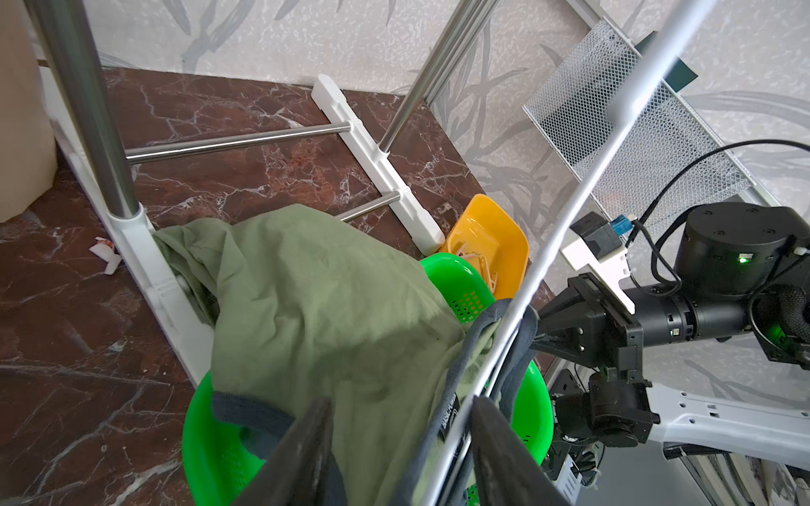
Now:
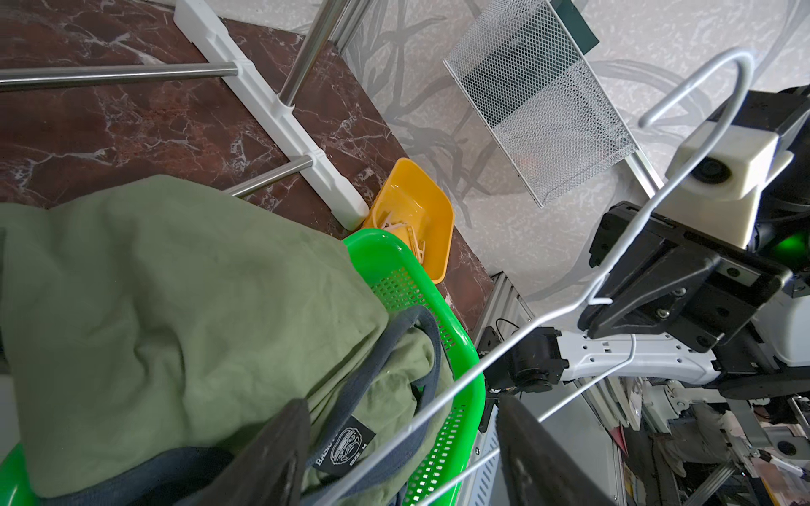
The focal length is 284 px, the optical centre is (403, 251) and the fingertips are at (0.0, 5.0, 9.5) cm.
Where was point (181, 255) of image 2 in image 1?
[306, 259]
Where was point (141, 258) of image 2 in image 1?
[283, 258]
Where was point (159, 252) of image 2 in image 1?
[293, 255]
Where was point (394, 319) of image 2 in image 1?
[461, 329]
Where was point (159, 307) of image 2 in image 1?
[291, 291]
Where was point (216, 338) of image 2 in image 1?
[323, 317]
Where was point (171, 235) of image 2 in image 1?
[302, 244]
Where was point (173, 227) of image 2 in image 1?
[303, 239]
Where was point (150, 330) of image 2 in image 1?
[285, 306]
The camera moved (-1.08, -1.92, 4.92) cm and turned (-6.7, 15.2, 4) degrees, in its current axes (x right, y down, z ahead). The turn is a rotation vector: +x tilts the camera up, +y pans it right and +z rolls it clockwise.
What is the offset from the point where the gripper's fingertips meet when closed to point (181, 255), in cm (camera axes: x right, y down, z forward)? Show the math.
Match in image 1: (306, 259)
Lens distortion: small
With the camera's turn undone = (306, 259) rotated by (6.7, -15.2, -4) degrees = (210, 235)
Parallax in x = 210 − 181 = 29 px
Pixels from centre = 210 − 403 = -193 px
Depth = (focal length × move right − pixels from centre × move ahead) ÷ parallax = (284 × (-1.08) − (-193) × 4.92) ÷ 29 = (-306.72 − (-949.56)) ÷ 29 = 642.84 ÷ 29 = 22.2 cm
Right of the camera = (x − centre x) × depth ÷ focal length = (181 − 403) × 22.2 ÷ 284 = -17.4 cm
Down from the camera = (y − centre y) × depth ÷ focal length = (255 − 251) × 22.2 ÷ 284 = 0.3 cm
Offset = (right, down, depth) − fingertips = (-17.4, 0.3, 22.2) − (0.0, 5.0, 9.5) = (-17.4, -4.7, 12.7) cm
Is that point where the fingertips would close? no
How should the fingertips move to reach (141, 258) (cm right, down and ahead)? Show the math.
Match in image 1: (283, 258)
Lens distortion: small
With the camera's turn undone = (283, 258) rotated by (6.7, -15.2, -4) degrees = (180, 236)
Parallax in x = 180 − 141 = 39 px
Pixels from centre = 180 − 403 = -223 px
Depth = (focal length × move right − pixels from centre × move ahead) ÷ parallax = (284 × (-1.08) − (-223) × 4.92) ÷ 39 = (-306.72 − (-1097.16)) ÷ 39 = 790.44 ÷ 39 = 20.3 cm
Right of the camera = (x − centre x) × depth ÷ focal length = (141 − 403) × 20.3 ÷ 284 = -18.7 cm
Down from the camera = (y − centre y) × depth ÷ focal length = (258 − 251) × 20.3 ÷ 284 = 0.5 cm
Offset = (right, down, depth) − fingertips = (-18.7, 0.5, 20.3) − (0.0, 5.0, 9.5) = (-18.7, -4.5, 10.8) cm
Is that point where the fingertips would close? no
